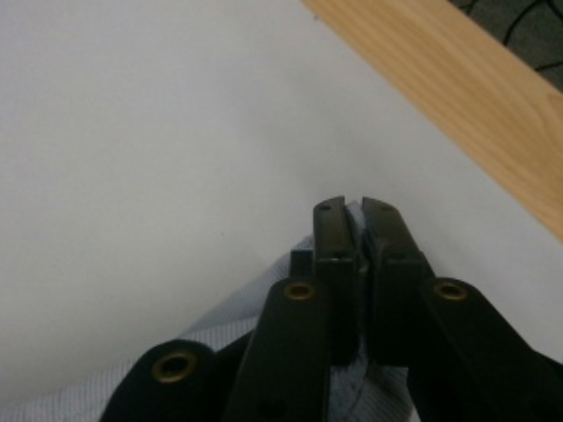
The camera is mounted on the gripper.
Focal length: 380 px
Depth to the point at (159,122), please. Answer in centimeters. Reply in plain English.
From the lens, the point at (159,122) is about 18.7 cm away.
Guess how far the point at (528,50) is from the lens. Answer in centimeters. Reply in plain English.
In camera coordinates, the point at (528,50) has a depth of 103.1 cm.
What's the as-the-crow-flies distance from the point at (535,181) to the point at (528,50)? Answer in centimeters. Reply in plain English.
In the real scene, the point at (535,181) and the point at (528,50) are separated by 110.1 cm, point to point.
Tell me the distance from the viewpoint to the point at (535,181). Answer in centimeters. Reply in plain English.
In camera coordinates, the point at (535,181) has a depth of 19.9 cm.
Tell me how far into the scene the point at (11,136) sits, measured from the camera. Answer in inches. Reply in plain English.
The depth of the point at (11,136) is 7.2 in.
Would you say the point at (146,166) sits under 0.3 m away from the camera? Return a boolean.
true
